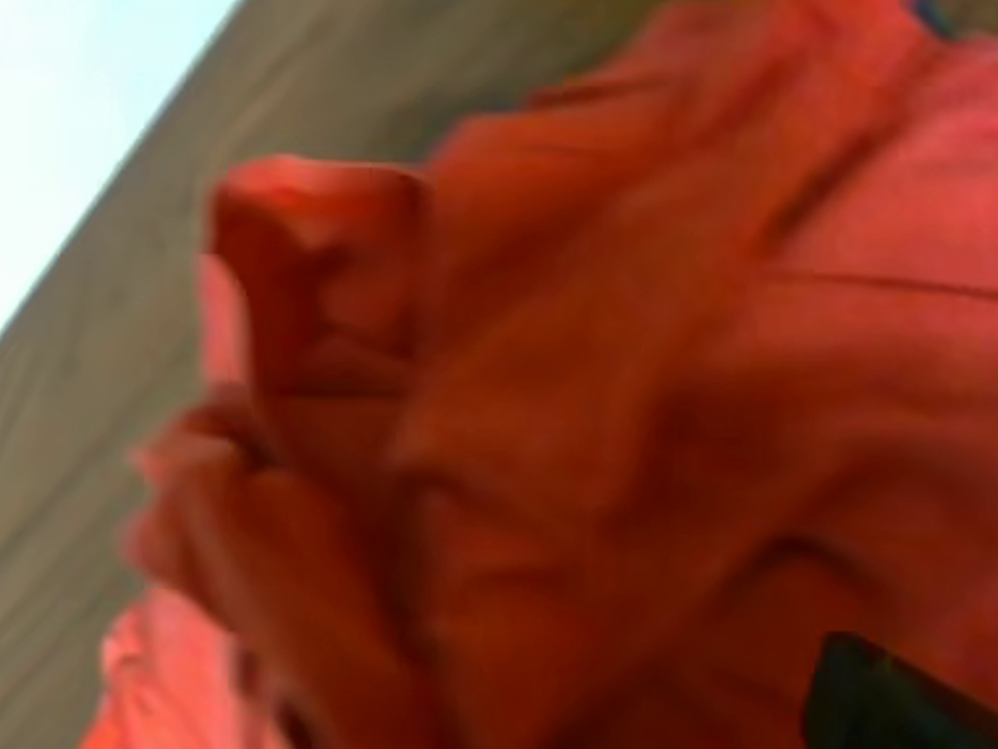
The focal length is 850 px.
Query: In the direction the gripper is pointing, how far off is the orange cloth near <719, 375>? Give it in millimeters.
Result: Around 36 millimeters forward.
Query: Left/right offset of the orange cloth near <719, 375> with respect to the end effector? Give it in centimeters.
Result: Estimate: 4.6 centimeters to the right.
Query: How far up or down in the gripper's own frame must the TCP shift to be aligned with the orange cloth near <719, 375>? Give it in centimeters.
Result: Go 2.4 centimeters up.
